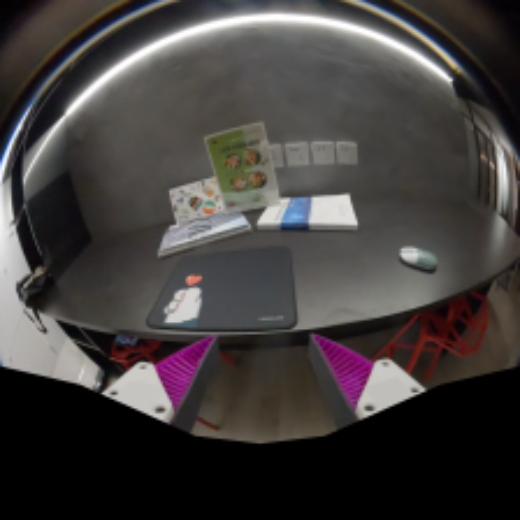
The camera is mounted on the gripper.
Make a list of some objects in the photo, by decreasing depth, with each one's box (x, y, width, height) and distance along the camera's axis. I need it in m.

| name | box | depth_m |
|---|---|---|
| white wall socket | [286, 142, 23, 25] | 0.687 |
| white wall socket | [269, 144, 17, 23] | 0.683 |
| white wall socket | [311, 142, 23, 23] | 0.674 |
| green menu sign | [204, 123, 75, 88] | 0.668 |
| white wall socket | [337, 142, 21, 23] | 0.663 |
| magazine | [158, 214, 93, 44] | 0.648 |
| red wire chair | [109, 339, 51, 32] | 0.583 |
| black mouse pad | [146, 246, 151, 86] | 0.399 |
| computer mouse | [399, 246, 40, 26] | 0.367 |

